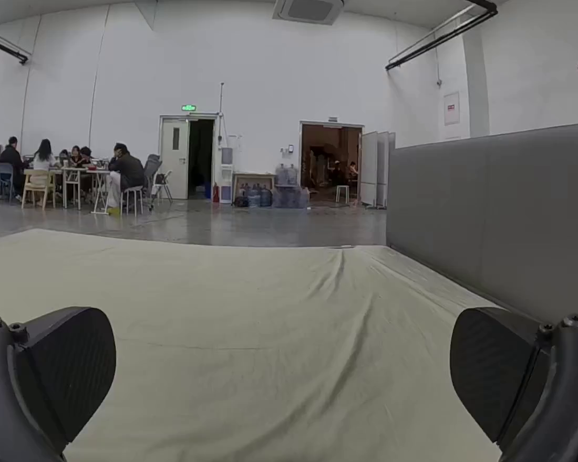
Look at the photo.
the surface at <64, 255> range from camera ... 103.6 cm
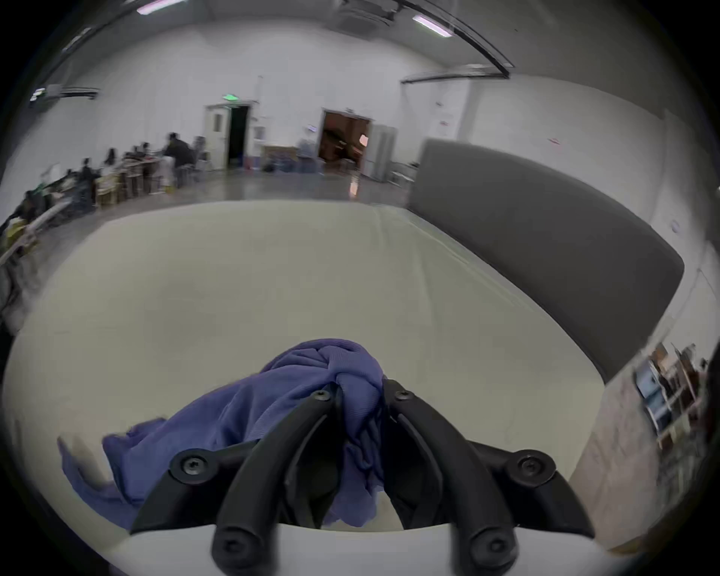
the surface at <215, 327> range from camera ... 34.2 cm
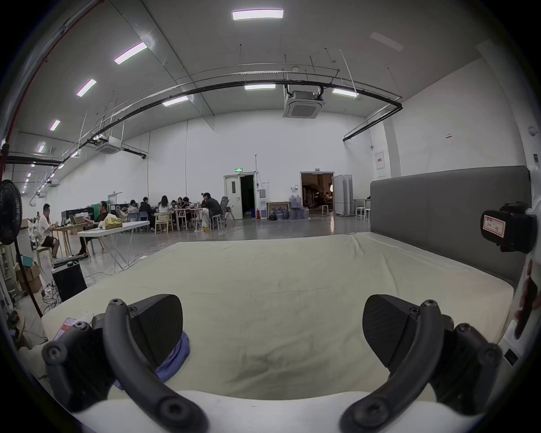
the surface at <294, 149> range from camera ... 639.3 cm
